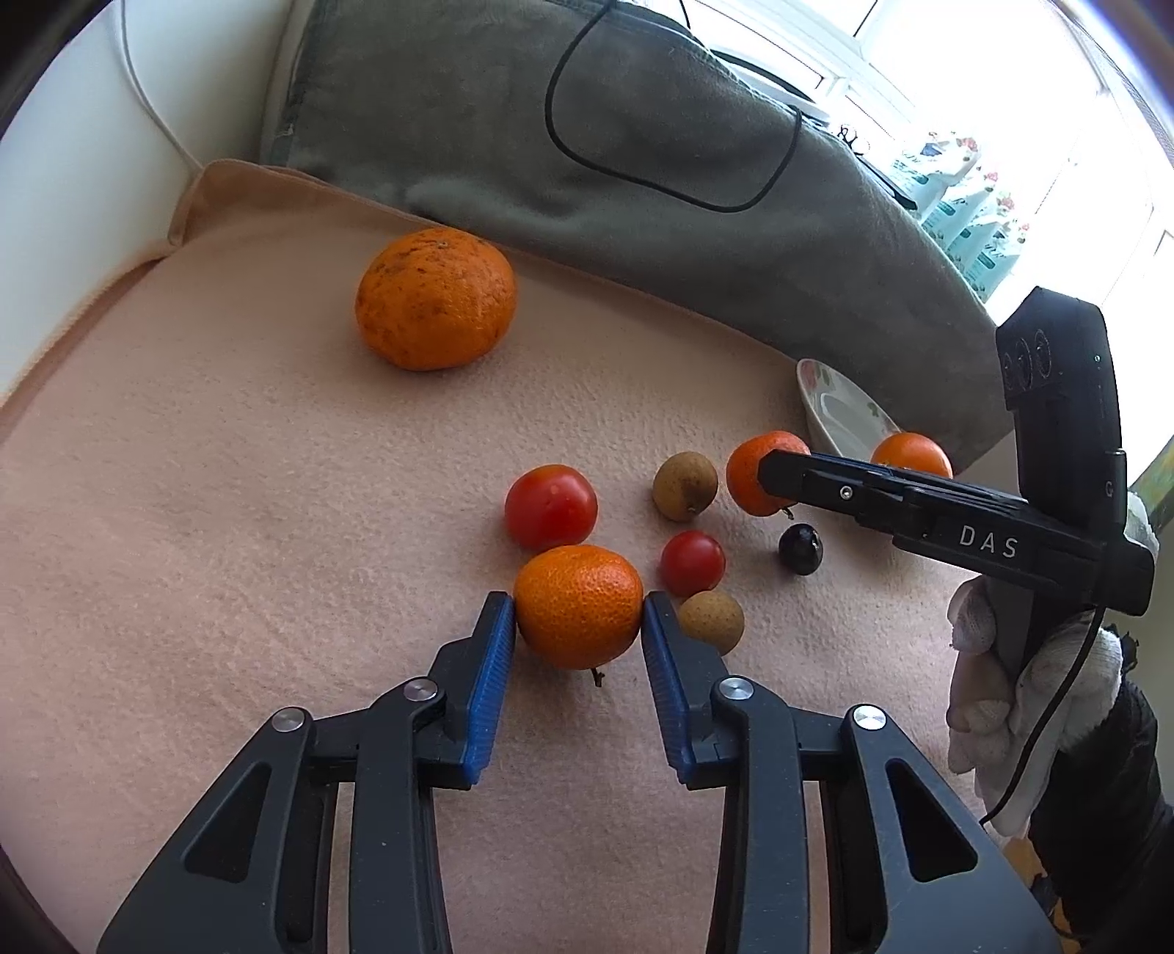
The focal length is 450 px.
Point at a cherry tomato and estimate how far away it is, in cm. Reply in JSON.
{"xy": [552, 508], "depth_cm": 14.1}
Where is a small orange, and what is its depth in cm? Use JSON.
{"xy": [907, 448], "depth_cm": 25.7}
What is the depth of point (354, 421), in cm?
15.5
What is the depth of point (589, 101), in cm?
19.4
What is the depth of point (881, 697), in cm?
17.1
